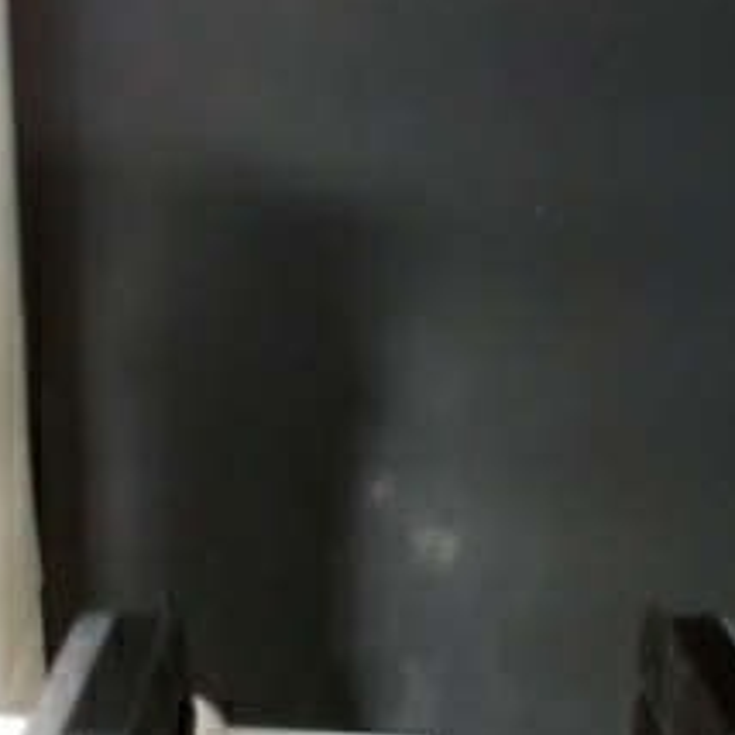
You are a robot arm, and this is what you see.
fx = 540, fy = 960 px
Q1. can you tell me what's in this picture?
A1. it's a blurry close view of a dark grey surface with a soft shadow and a few pale smudges, with gripper fingers poking in at the bottom corners.

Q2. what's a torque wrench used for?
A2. it's used to tighten a bolt or nut to a set torque.

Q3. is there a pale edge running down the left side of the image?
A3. yes, there is

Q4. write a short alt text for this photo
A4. gripper fingers in front of a dark, smudged surface.

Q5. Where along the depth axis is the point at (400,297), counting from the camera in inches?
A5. The depth is 6.2 inches.

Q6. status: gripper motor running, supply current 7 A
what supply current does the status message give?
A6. the supply current is 7 A.

